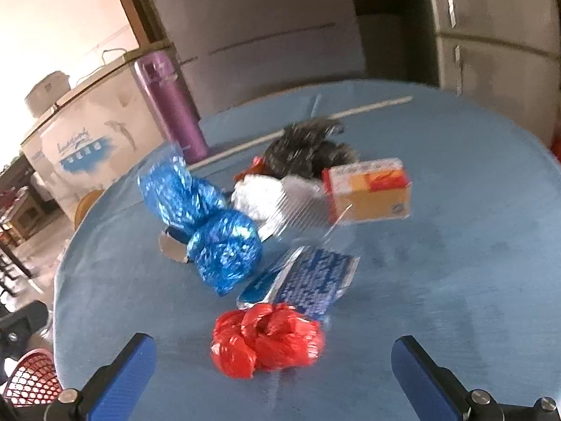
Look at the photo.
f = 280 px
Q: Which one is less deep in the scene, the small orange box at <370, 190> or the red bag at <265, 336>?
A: The red bag.
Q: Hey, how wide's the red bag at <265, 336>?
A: About 4.9 centimetres.
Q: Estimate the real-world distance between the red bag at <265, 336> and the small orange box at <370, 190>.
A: About 16.2 centimetres.
